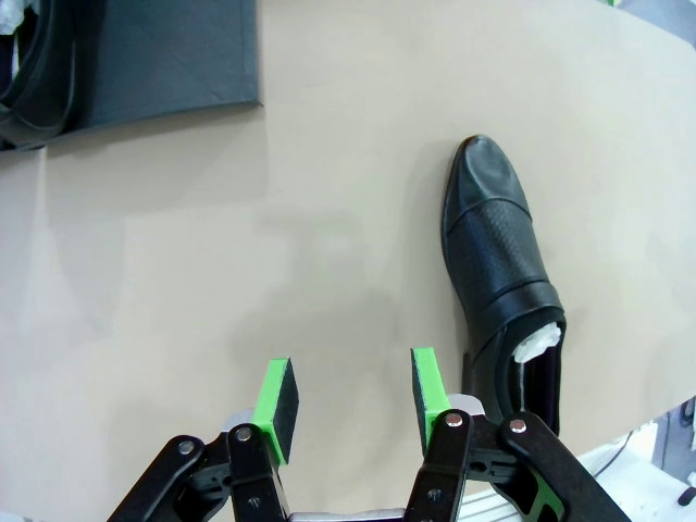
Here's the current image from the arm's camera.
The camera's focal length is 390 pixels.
<question>Where along the depth axis is pixel (x=85, y=396), counting from the camera?</question>
<answer>30.1 centimetres</answer>
<question>For this image, is the shoe located at (x=499, y=268) less than 15 centimetres away from the camera?</question>
<answer>no</answer>
<question>How far away does pixel (x=295, y=190) sit from the point where this was shot?</question>
<answer>32.9 centimetres</answer>
<question>From where this photo was taken, how far away is the matte-black stand located at (x=173, y=53)?</question>
<answer>24.1 centimetres</answer>
